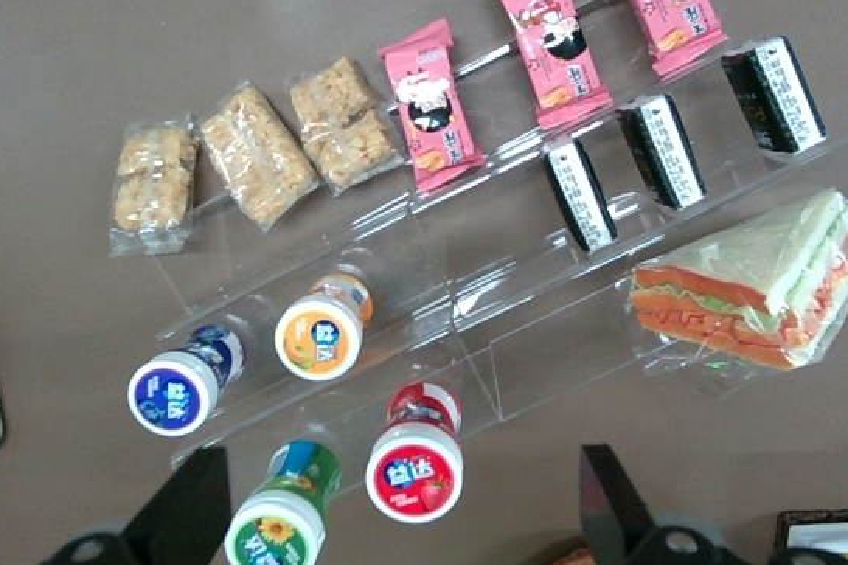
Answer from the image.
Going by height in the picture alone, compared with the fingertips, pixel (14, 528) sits lower.
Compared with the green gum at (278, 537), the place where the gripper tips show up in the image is higher.
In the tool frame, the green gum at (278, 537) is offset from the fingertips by 9 cm left, 14 cm down and 18 cm forward.
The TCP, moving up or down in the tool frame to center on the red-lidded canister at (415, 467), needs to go 9 cm down.
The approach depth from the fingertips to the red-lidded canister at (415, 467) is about 17 cm.
